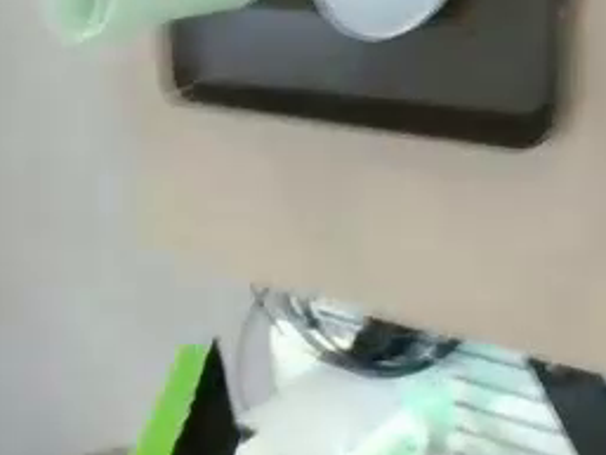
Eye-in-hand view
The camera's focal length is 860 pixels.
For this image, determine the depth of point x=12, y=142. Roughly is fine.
299 cm.
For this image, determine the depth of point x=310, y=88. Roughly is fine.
68 cm.
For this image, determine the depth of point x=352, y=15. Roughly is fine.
56 cm.
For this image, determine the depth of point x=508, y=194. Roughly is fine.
58 cm.
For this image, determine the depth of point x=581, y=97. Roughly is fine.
52 cm.
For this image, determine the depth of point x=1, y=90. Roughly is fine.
299 cm.
